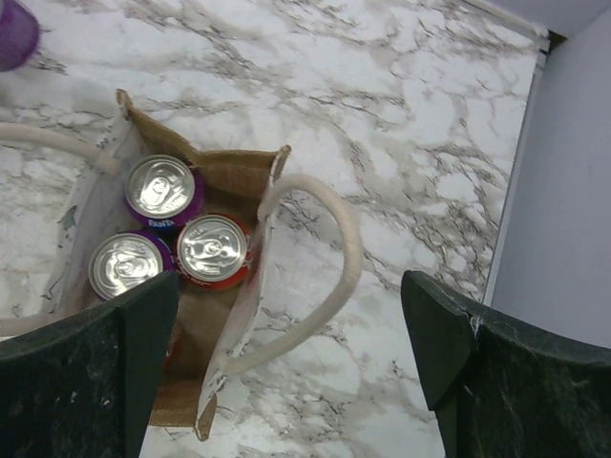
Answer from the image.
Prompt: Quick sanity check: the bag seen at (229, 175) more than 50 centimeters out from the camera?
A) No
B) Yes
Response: A

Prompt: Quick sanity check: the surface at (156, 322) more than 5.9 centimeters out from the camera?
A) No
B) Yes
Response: B

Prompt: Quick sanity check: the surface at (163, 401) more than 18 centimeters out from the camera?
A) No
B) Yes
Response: B

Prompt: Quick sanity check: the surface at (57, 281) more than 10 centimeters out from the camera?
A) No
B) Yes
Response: B

